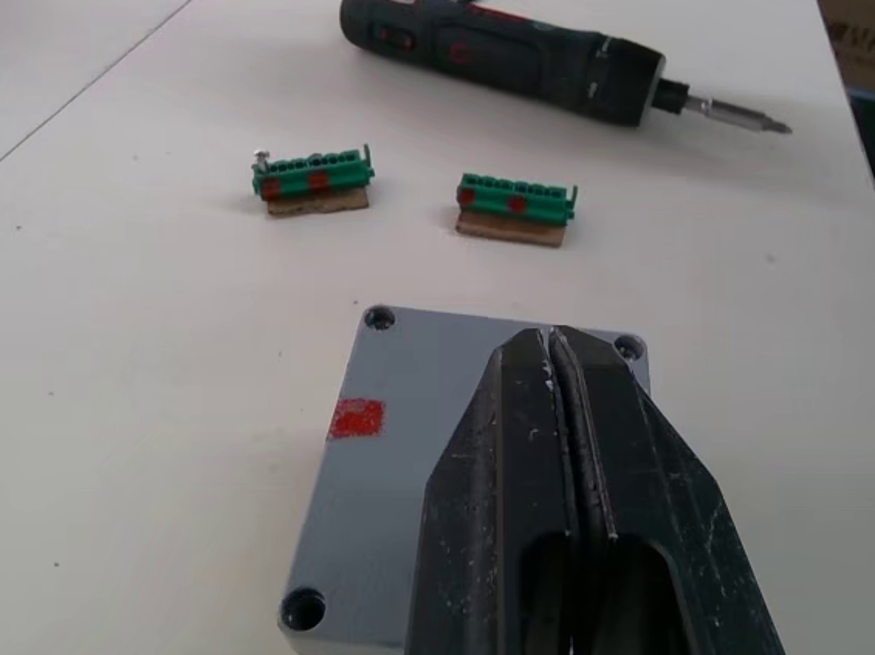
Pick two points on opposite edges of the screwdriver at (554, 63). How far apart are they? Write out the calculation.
Actual size ≈ 23.2 cm
Endpoints: (343, 3), (790, 130)
Size in pixels = √((790 − 343)² + (130 − 3)²) = 465 px
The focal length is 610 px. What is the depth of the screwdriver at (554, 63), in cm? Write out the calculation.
Depth = focal length × actual size ÷ size in pixels = 610 × 23.2 ÷ 465 = 30.4 cm
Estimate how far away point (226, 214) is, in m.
0.25
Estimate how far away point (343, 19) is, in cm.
31.3
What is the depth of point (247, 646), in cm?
15.1
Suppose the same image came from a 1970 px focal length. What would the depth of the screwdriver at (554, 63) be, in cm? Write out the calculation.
Depth = focal length × actual size ÷ size in pixels = 1970 × 23.2 ÷ 465 = 98.3 cm
